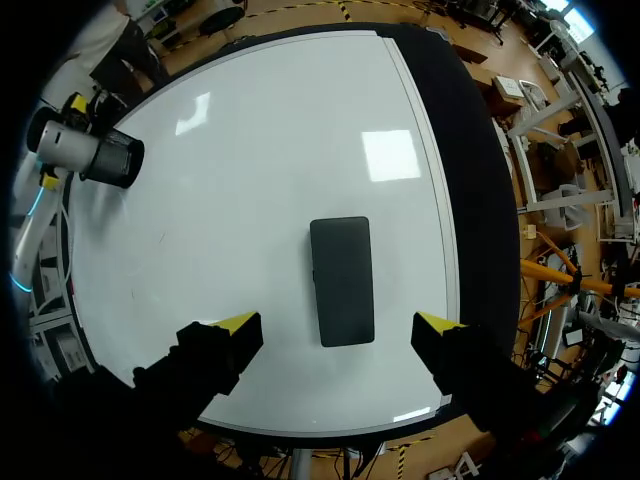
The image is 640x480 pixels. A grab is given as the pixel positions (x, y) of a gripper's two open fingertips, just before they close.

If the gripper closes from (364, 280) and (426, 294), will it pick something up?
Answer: No

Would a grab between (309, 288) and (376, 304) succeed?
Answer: Yes

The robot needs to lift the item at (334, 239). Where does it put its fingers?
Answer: [[305, 281], [379, 275]]

